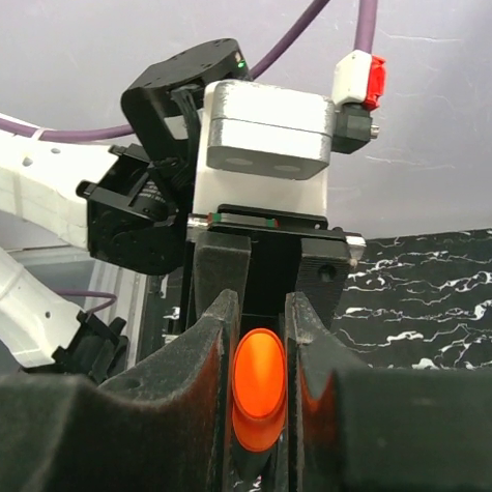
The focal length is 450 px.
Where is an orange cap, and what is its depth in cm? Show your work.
Pixel: (258, 365)
Edges: (257, 452), (261, 328)
Span in pixels = √((261 − 257)² + (452 − 328)²) = 124 px
Physical span ≈ 3.1 cm
Depth = focal length × physical span / span in pixels = 450 × 3.1 / 124 = 11.2 cm
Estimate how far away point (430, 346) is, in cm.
60.8
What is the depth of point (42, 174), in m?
0.274
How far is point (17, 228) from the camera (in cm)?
71.4
